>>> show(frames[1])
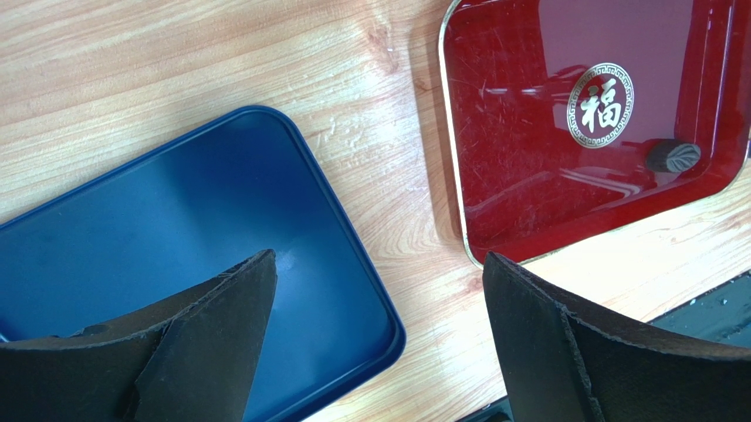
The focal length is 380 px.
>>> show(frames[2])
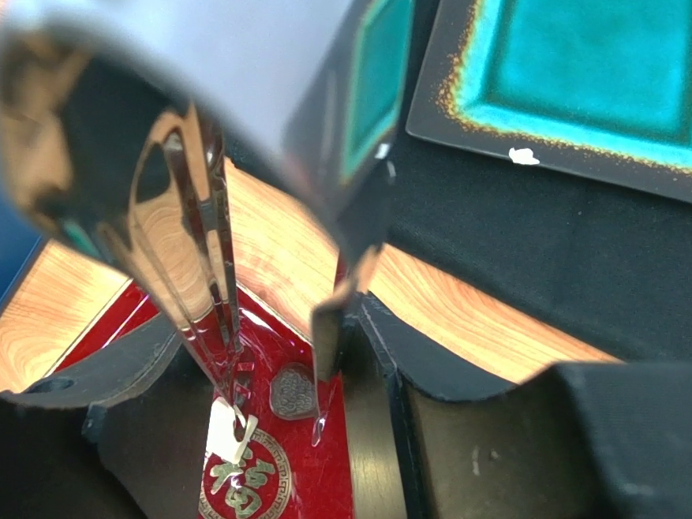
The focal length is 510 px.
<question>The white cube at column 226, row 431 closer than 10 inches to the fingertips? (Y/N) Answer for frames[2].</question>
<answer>Y</answer>
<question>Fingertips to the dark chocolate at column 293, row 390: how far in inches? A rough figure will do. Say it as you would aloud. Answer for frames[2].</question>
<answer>six inches</answer>
